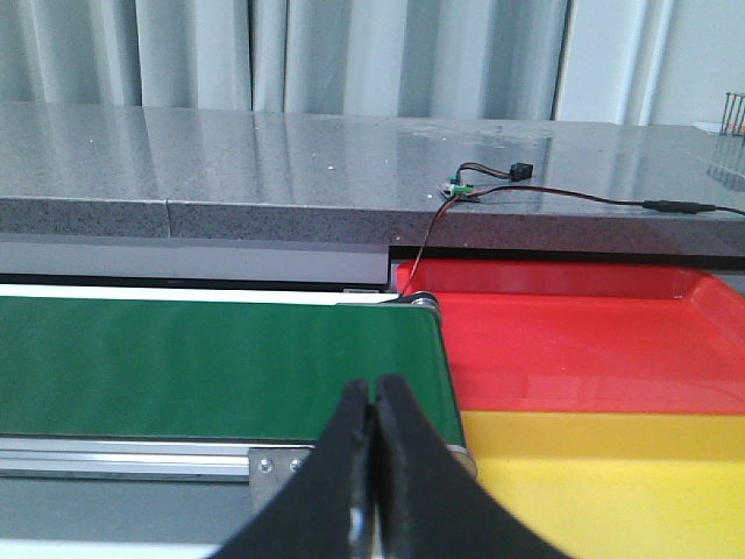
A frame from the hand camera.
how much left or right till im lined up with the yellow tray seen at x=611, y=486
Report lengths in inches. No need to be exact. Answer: Taken left-right from the claw, the yellow tray seen at x=611, y=486 is located 6 inches right.
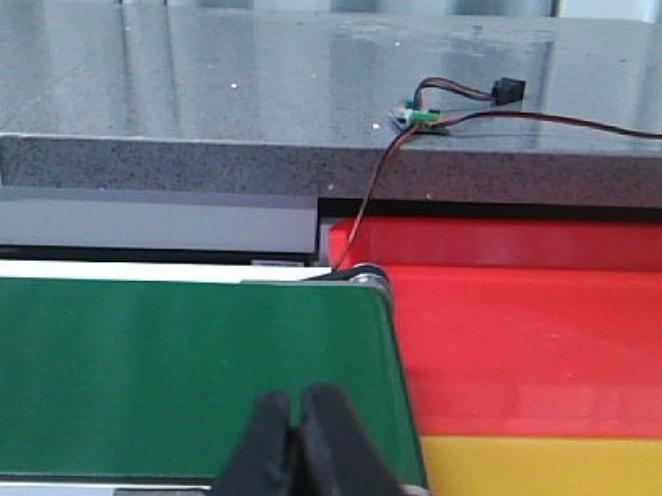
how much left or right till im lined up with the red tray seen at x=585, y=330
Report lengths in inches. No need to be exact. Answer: Taken left-right from the claw, the red tray seen at x=585, y=330 is located 7 inches right.
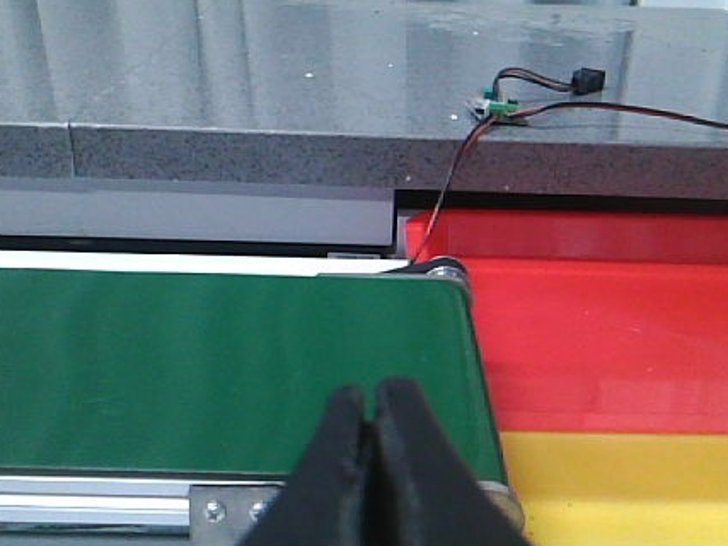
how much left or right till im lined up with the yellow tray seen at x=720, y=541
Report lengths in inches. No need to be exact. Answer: Taken left-right from the claw, the yellow tray seen at x=720, y=541 is located 6 inches right.
